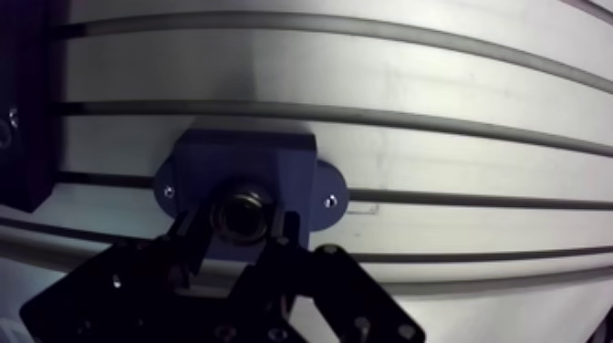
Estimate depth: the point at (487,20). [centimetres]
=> Approx. 16.5 cm.
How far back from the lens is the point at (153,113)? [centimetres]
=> Approx. 19.3 cm.
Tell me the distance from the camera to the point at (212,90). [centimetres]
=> Approx. 18.5 cm.
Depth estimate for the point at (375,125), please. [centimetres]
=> Approx. 19.7 cm.
